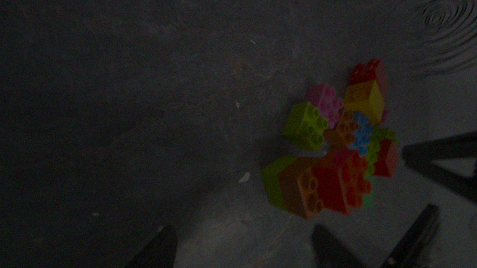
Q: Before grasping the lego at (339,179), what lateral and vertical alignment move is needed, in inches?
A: 2.4 right and 0.6 up
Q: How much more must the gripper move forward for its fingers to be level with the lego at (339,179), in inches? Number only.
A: 1.0
